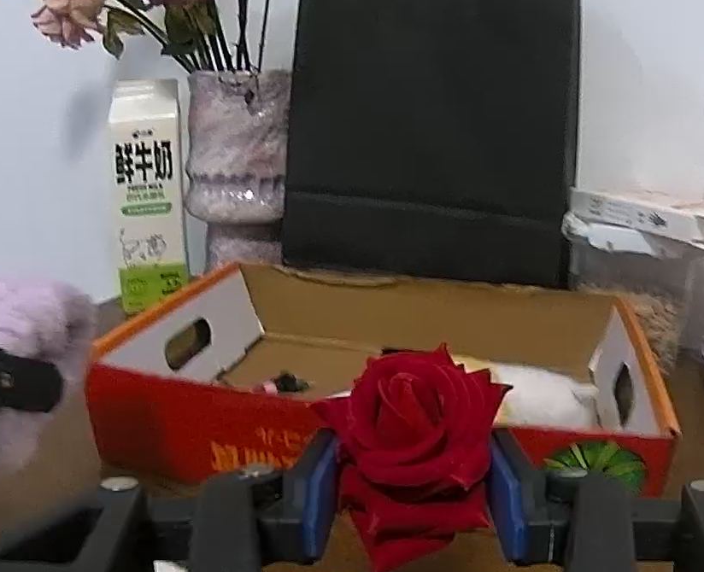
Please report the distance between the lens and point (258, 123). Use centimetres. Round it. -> 57 centimetres
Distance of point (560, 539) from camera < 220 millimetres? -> Yes
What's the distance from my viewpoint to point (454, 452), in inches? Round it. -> 5 inches
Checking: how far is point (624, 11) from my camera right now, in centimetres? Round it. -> 51 centimetres
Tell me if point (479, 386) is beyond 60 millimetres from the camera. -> Yes
